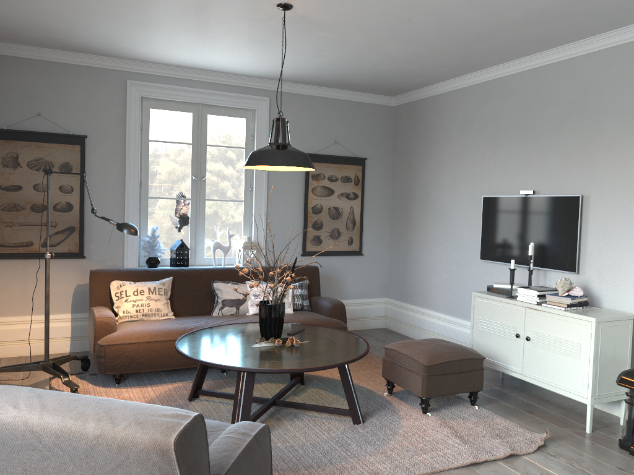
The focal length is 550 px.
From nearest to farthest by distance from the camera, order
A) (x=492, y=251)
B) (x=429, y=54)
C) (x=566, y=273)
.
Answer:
(x=566, y=273), (x=429, y=54), (x=492, y=251)

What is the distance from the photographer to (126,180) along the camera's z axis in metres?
5.22

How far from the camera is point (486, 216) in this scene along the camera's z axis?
5085 mm

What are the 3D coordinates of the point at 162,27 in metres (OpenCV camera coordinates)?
(-1.17, -1.57, 4.16)

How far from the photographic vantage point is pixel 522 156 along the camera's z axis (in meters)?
4.76

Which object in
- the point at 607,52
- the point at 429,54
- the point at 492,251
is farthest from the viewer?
the point at 492,251

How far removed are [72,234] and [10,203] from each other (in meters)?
0.57

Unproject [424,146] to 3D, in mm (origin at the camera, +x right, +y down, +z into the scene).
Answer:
(1174, -959, 6002)

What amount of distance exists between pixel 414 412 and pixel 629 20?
304cm

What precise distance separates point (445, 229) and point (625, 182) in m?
1.99

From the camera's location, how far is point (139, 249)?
5399 mm

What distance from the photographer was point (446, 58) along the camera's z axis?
187 inches

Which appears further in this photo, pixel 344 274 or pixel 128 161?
pixel 344 274

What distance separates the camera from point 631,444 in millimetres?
3281

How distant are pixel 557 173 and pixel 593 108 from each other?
0.56m

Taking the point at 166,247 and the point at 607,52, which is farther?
the point at 166,247

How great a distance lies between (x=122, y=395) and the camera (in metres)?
3.95

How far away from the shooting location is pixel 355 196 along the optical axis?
6.31 m

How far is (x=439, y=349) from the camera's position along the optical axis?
3.86 metres

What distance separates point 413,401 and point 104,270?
2765mm

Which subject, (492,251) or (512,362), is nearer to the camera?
(512,362)

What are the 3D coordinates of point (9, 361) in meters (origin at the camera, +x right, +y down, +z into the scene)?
(-2.65, 1.10, 4.74)

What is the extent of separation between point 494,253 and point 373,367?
1.50m
